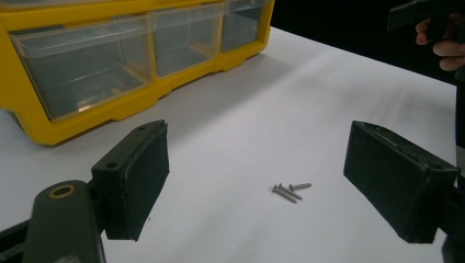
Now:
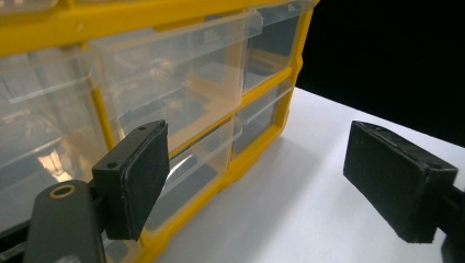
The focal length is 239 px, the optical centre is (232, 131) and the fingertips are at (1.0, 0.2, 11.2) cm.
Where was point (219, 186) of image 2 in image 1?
[212, 66]
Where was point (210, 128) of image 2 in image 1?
[203, 1]
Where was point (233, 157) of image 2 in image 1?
[221, 52]
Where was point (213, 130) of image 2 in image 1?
[206, 4]
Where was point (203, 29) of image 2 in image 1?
out of view
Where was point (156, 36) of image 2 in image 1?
out of view
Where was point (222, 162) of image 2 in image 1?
[212, 52]
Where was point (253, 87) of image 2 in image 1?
out of view
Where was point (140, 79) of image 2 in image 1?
out of view
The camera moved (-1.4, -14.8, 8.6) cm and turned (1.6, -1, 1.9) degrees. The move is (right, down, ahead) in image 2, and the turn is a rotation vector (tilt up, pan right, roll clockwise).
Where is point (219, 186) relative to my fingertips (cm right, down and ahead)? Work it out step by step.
In image 1: (212, 66)
Lens distortion: small
Without the rotation = (212, 66) rotated by (-1.6, 1, -1.9) degrees = (214, 74)
Parallax in y = 74 − 186 = -112 px
Pixels from centre = 74 − 131 = -57 px
Depth = (focal length × move down − pixels from centre × move ahead) / parallax = (239 × (-14.8) − (-57) × 8.6) / (-112) = (-3537.2 − (-490.2)) / (-112) = -3047 / (-112) = 27.2 cm
Right of the camera = (x − centre x) × depth / focal length = (219 − 232) × 27.2 / 239 = -1.5 cm
Down from the camera = (y − centre y) × depth / focal length = (186 − 131) × 27.2 / 239 = 6.3 cm
Offset = (right, down, depth) − fingertips = (-1.5, 6.3, 27.2) − (1.0, 0.2, 11.2) = (-2.5, 6.1, 16.0) cm
Is that point where the fingertips would close? no
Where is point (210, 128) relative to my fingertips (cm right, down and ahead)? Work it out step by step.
In image 1: (203, 1)
Lens distortion: small
Without the rotation = (203, 1) rotated by (-1.6, 1, -1.9) degrees = (204, 11)
Parallax in y = 11 − 128 = -117 px
Pixels from centre = 11 − 131 = -120 px
Depth = (focal length × move down − pixels from centre × move ahead) / parallax = (239 × (-14.8) − (-120) × 8.6) / (-117) = (-3537.2 − (-1032)) / (-117) = -2505.2 / (-117) = 21.4 cm
Right of the camera = (x − centre x) × depth / focal length = (210 − 232) × 21.4 / 239 = -2.0 cm
Down from the camera = (y − centre y) × depth / focal length = (128 − 131) × 21.4 / 239 = -0.3 cm
Offset = (right, down, depth) − fingertips = (-2.0, -0.3, 21.4) − (1.0, 0.2, 11.2) = (-3.0, -0.5, 10.2) cm
Is that point where the fingertips would close? no
